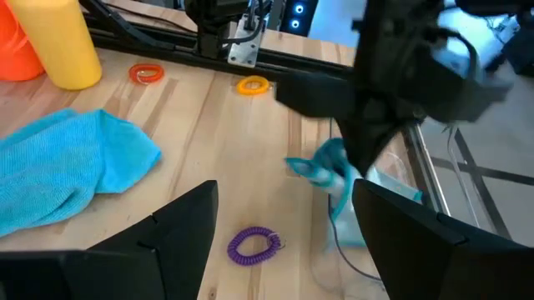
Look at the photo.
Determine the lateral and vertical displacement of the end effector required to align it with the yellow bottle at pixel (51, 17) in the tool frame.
Left 274 millimetres / up 90 millimetres.
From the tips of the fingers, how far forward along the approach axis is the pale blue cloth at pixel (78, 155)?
185 millimetres.
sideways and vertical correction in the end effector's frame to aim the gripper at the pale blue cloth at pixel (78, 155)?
Left 221 millimetres / down 58 millimetres.
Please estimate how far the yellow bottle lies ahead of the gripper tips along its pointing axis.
269 millimetres.
